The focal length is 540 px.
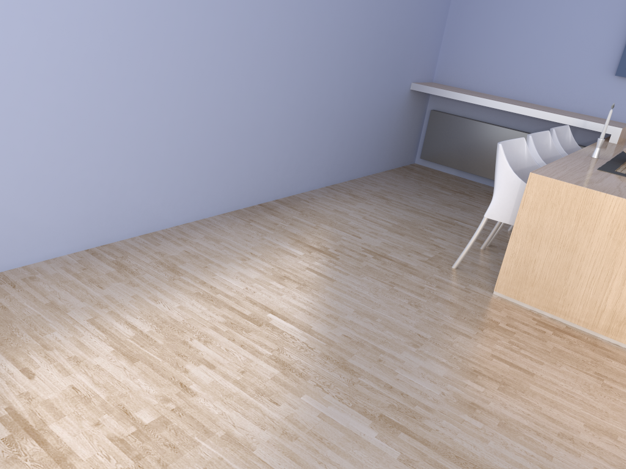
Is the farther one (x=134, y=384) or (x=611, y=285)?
(x=611, y=285)

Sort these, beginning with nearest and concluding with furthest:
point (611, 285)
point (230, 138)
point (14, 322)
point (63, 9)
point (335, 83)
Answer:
1. point (14, 322)
2. point (63, 9)
3. point (611, 285)
4. point (230, 138)
5. point (335, 83)

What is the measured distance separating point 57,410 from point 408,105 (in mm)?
4241

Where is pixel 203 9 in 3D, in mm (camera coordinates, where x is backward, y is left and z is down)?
(-2915, 590, -1211)

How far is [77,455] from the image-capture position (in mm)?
1616

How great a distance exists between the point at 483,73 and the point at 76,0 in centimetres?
384

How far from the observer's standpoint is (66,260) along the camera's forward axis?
2705 millimetres

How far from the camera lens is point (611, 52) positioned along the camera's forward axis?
4.46 m

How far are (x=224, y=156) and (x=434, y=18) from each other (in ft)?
9.06

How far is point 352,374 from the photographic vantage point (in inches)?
85.8

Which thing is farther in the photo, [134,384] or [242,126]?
[242,126]

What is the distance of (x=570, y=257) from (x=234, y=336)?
1741mm

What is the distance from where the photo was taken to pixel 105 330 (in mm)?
2215

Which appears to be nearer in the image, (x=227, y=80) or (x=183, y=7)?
(x=183, y=7)

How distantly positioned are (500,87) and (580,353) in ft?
10.4

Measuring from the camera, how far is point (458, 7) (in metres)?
5.11

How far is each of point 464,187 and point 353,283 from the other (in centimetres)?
260

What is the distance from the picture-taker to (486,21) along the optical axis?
16.4 feet

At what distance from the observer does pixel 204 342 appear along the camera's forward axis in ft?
7.34

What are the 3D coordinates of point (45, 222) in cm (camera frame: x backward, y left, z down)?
(-261, 129, -6)

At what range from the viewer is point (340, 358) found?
227 centimetres

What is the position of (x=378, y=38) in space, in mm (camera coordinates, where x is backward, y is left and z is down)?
(-4377, -531, -1582)

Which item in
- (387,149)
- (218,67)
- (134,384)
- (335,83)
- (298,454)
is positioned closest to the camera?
(298,454)
